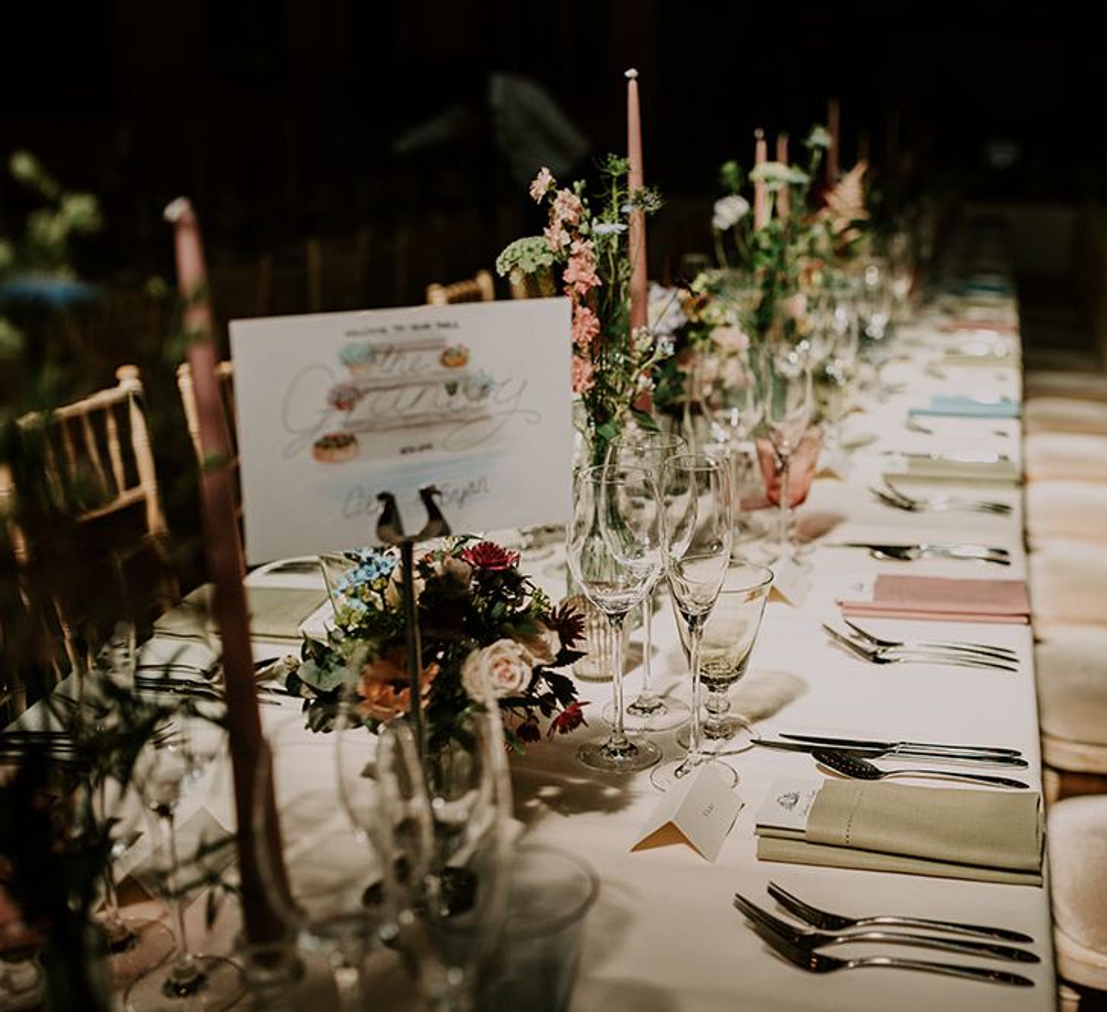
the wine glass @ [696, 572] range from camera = 130.8 cm.
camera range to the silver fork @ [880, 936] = 108.3 cm.
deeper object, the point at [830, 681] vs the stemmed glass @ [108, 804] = The point at [830, 681].
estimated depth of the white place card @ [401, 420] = 111.5 cm.
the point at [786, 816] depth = 119.6 cm.
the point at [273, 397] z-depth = 107.7 cm.
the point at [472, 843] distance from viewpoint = 100.8 cm.
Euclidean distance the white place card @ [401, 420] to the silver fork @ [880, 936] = 38.1 cm.
